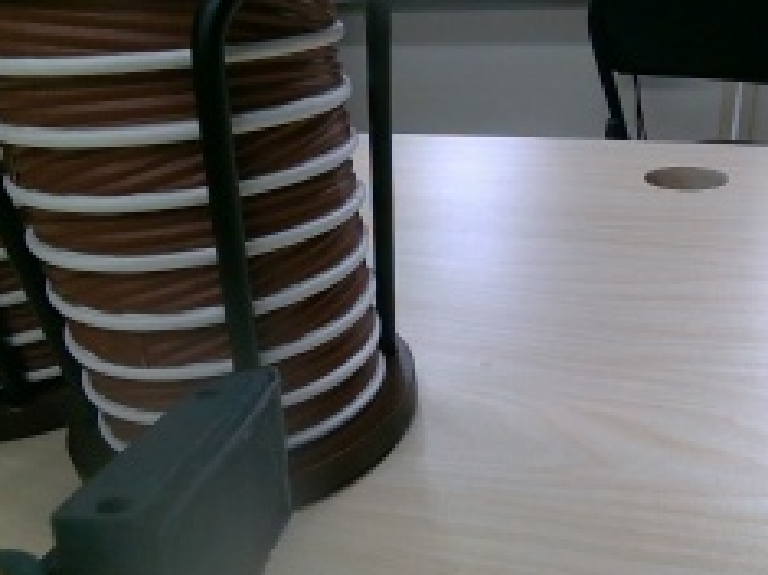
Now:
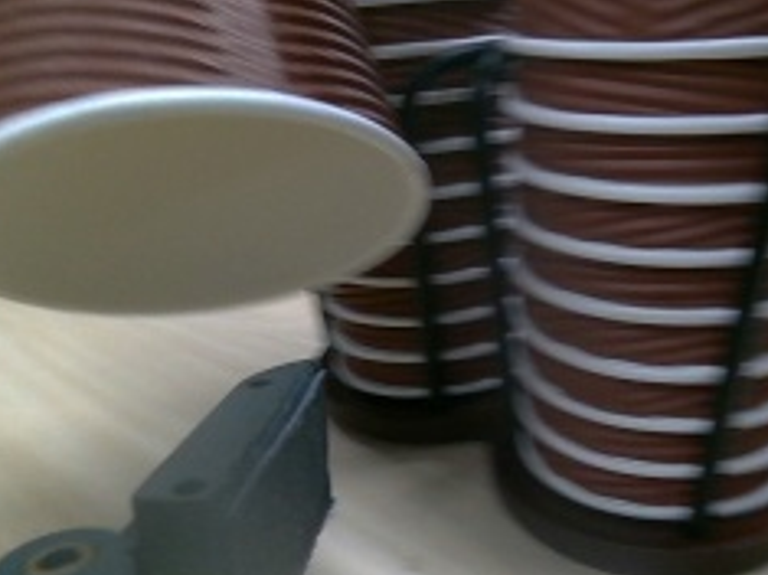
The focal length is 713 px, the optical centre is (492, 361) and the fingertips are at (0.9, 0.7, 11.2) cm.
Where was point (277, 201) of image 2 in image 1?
out of view
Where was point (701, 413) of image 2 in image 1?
[227, 353]
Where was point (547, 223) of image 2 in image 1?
[27, 182]
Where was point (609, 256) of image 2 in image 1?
[88, 207]
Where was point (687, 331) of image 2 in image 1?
[184, 274]
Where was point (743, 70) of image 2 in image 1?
[151, 4]
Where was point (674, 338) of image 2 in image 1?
[175, 283]
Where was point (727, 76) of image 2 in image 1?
[137, 11]
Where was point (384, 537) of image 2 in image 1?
out of view
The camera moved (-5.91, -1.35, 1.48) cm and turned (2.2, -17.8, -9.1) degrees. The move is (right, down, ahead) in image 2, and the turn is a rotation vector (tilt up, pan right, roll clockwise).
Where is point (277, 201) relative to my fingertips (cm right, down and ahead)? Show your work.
Match in image 1: out of view, so can't triangulate
Depth by eye ≈ 13.5 cm
Right of the camera = (x - centre x) · depth / focal length = (277 - 492) · 13.5 / 713 = -4.1 cm
Down from the camera = (y - centre y) · depth / focal length = (201 - 361) · 13.5 / 713 = -3.0 cm
From the fingertips = (right, down, depth) - fingertips = (-4.1, -3.0, 13.5) - (0.9, 0.7, 11.2) = (-5.0, -3.7, 2.3) cm
Would closing now pinch that exact spot? no
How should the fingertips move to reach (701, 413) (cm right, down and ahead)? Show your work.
Match in image 1: (227, 353)
Lens distortion: small
Corrected for the turn = (227, 353) rotated by (-2.2, 17.8, 9.1) degrees = (461, 358)
Disparity in x = 461 - 701 = -240 px
Pixels from centre = 461 - 492 = -31 px
Depth = (focal length · move right - pixels from centre · move ahead) / disparity = (713 · (-5.91) - (-31) · 1.48) / (-240) = (-4213.83 - (-45.88)) / (-240) = -4167.95 / (-240) = 17.4 cm
Right of the camera = (x - centre x) · depth / focal length = (701 - 492) · 17.4 / 713 = 5.1 cm
Down from the camera = (y - centre y) · depth / focal length = (413 - 361) · 17.4 / 713 = 1.3 cm
From the fingertips = (right, down, depth) - fingertips = (5.1, 1.3, 17.4) - (0.9, 0.7, 11.2) = (4.2, 0.6, 6.2) cm
Would closing now pinch that exact spot? no
